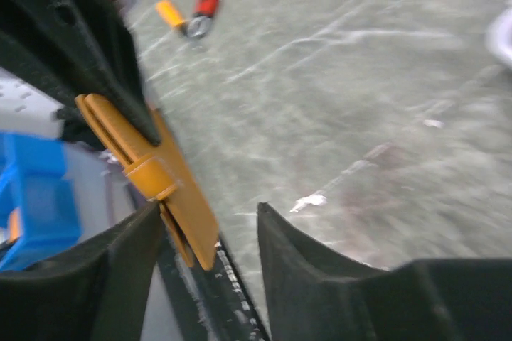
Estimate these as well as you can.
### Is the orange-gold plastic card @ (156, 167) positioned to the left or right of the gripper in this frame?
left

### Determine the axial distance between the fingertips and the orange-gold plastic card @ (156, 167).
approx. 0.013m

